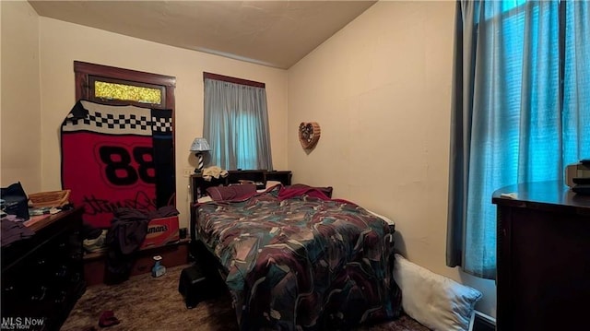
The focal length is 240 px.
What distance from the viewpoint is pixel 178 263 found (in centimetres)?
275

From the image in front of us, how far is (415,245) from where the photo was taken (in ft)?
6.44

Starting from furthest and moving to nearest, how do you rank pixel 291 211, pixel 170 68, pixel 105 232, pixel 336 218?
pixel 170 68 > pixel 105 232 > pixel 291 211 > pixel 336 218

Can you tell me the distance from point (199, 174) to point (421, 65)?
2707 millimetres

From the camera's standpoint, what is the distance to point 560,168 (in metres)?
1.14

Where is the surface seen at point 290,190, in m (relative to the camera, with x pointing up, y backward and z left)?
(-0.30, -2.84, 0.05)

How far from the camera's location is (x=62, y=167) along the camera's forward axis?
8.52 feet

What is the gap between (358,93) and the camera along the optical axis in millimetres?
2549

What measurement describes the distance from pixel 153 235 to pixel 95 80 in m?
1.92

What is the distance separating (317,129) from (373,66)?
3.51 ft

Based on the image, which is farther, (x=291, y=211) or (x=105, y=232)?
(x=105, y=232)

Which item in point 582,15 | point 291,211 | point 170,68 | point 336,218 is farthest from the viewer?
point 170,68

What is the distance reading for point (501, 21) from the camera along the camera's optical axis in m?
1.39

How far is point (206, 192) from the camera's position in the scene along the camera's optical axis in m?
3.20

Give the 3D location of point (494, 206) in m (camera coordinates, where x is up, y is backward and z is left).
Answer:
(-0.25, -1.41, -1.18)

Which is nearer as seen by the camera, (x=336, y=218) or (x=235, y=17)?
(x=336, y=218)

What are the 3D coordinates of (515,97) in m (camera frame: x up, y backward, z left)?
(0.38, -1.34, -1.25)

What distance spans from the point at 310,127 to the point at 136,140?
2.18m

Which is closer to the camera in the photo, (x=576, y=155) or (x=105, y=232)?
(x=576, y=155)

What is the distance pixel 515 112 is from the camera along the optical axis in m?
1.34

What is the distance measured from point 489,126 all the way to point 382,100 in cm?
99

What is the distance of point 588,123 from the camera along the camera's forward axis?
1.04m

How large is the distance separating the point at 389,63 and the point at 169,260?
3.09 meters
